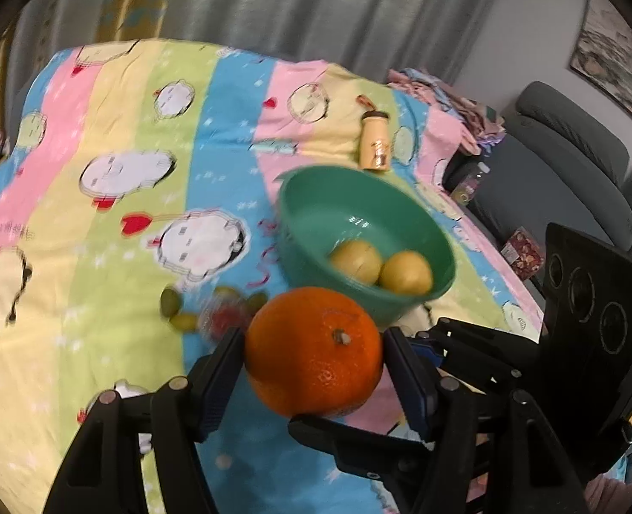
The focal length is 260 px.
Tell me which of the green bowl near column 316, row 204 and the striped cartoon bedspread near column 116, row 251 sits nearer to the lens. the striped cartoon bedspread
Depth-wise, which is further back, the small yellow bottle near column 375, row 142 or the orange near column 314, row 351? the small yellow bottle
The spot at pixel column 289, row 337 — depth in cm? approximately 9.5 centimeters
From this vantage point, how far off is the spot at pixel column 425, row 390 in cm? approximately 7.1 centimeters
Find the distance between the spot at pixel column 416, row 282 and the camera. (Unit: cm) approximately 23.5 centimeters
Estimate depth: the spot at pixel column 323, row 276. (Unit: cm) approximately 20.8 centimeters
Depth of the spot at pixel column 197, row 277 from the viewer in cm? approximately 23.7 centimeters
